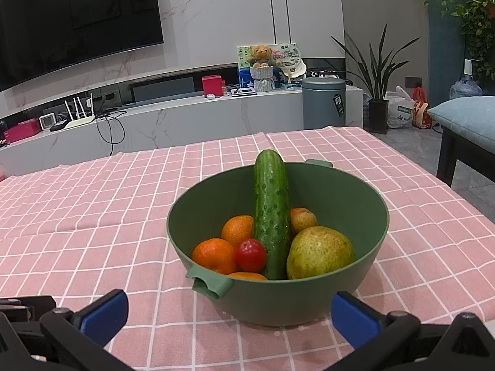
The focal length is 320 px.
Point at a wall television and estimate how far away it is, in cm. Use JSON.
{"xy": [75, 14], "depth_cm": 145.7}
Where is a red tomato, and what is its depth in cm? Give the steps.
Location: (250, 256)
Endpoints: (234, 255), (266, 255)
Apparent size = 266 − 234 = 32 px
Actual size ≈ 2.6 cm
Depth = focal length × actual size ÷ apparent size = 320 × 2.6 ÷ 32 = 26.0 cm
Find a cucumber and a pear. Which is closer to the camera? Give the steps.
Cucumber: pixel (270, 211), depth ≈ 29.4 cm
Pear: pixel (319, 252), depth ≈ 24.6 cm
Depths: 24.6 < 29.4
Closer to the camera: pear
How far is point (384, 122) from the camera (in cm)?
188.5
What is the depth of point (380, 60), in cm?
171.5
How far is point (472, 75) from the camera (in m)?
1.71
